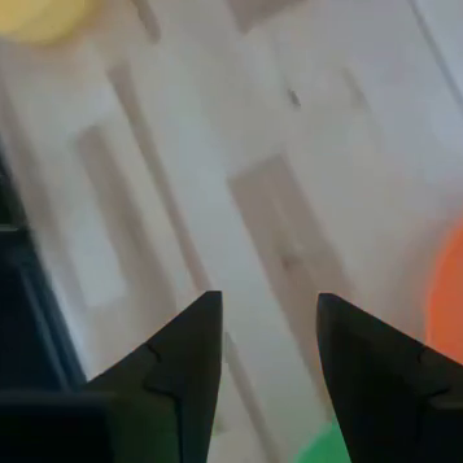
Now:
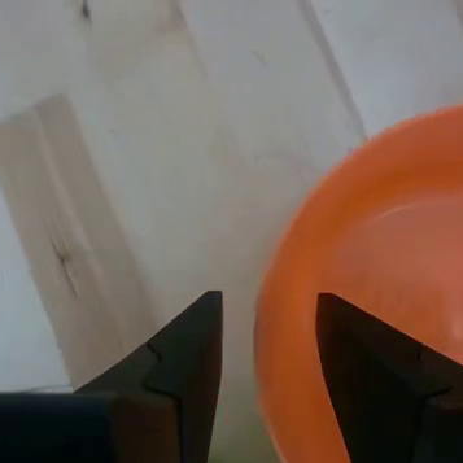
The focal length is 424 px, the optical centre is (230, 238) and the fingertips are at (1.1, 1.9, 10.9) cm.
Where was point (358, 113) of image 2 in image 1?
out of view
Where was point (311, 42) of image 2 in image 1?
[455, 105]
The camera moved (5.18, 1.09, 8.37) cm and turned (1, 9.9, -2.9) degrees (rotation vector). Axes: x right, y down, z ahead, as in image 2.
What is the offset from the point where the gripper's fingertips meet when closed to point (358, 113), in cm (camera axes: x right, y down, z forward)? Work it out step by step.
Match in image 1: out of view, so can't triangulate
Depth by eye ≈ 14.4 cm
Right of the camera = (x − centre x) × depth / focal length = (358 − 230) × 14.4 / 424 = 4.3 cm
Down from the camera = (y − centre y) × depth / focal length = (113 − 238) × 14.4 / 424 = -4.2 cm
Offset = (right, down, depth) − fingertips = (4.3, -4.2, 14.4) − (1.1, 1.9, 10.9) = (3.2, -6.1, 3.5) cm
Between the fingers? no
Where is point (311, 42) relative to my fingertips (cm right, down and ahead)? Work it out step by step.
Match in image 1: (455, 105)
Lens distortion: small
Without the rotation = (455, 105) rotated by (-1, -9.9, 2.9) degrees = (373, 131)
Disparity in y = 131 − 42 = 89 px
Pixels from centre = 131 − 238 = -107 px
Depth = (focal length × move down − pixels from centre × move ahead) / disparity = (424 × 1.09 − (-107) × 8.37) / 89 = (462.16 − (-895.59)) / 89 = 1357.75 / 89 = 15.3 cm
Right of the camera = (x − centre x) × depth / focal length = (311 − 230) × 15.3 / 424 = 2.9 cm
Down from the camera = (y − centre y) × depth / focal length = (42 − 238) × 15.3 / 424 = -7.1 cm
Offset = (right, down, depth) − fingertips = (2.9, -7.1, 15.3) − (1.1, 1.9, 10.9) = (1.8, -9.0, 4.4) cm
Between the fingers? no
